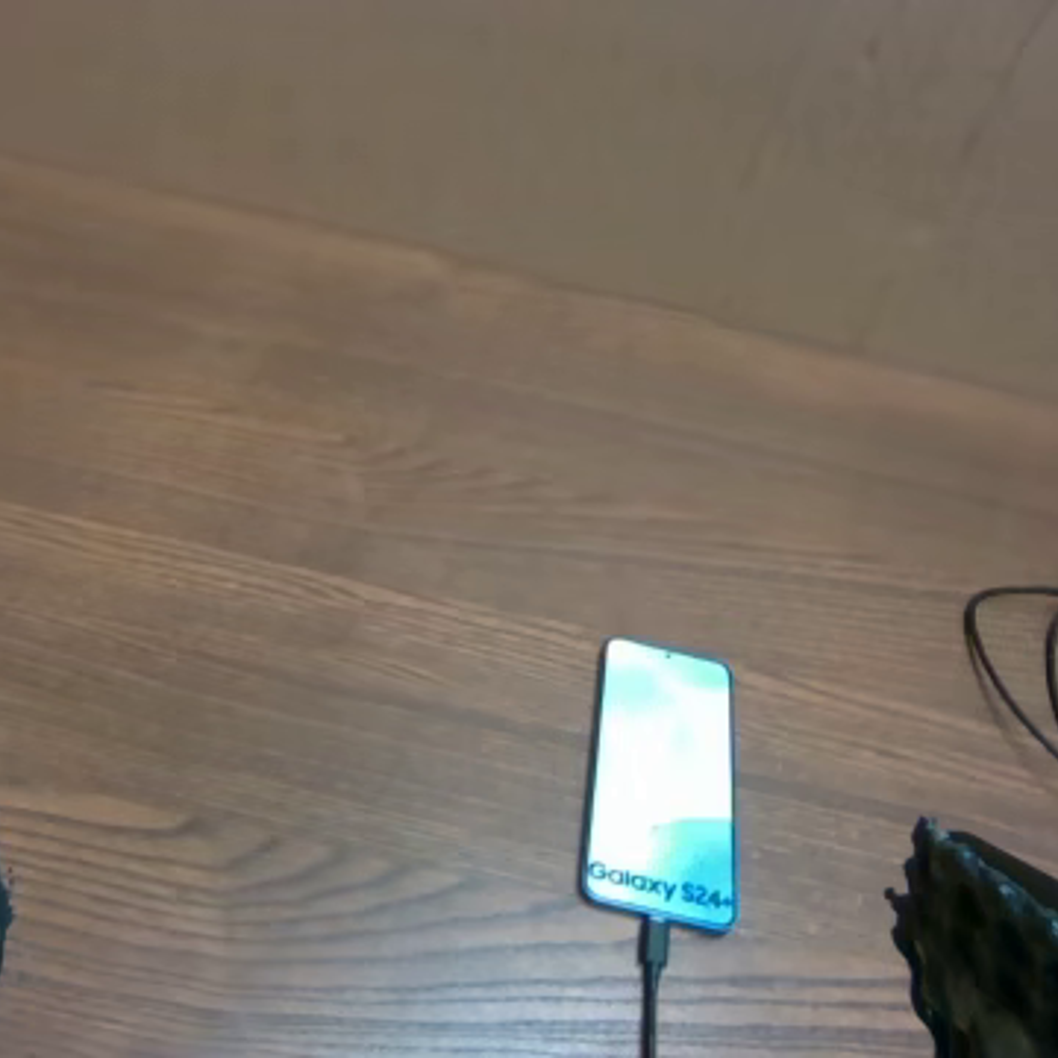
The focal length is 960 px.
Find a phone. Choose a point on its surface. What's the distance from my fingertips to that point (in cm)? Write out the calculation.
Where the fingertips would meet: pixel (451, 869), depth ≈ 9.5 cm
Phone: pixel (656, 821), depth ≈ 47.5 cm
Ahead = object depth − fingertip depth = 47.5 − 9.5 = 38.0 cm
Right of the fingertips ≈ 9.8 cm
Down from the fingertips ≈ 11.1 cm
Straight-line distance = √(ahead² + right² + down²) = √(38.0² + 9.8² + 11.1²) = 40.8 cm
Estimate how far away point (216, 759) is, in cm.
46.3
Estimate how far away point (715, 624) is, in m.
0.582
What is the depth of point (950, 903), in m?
0.088
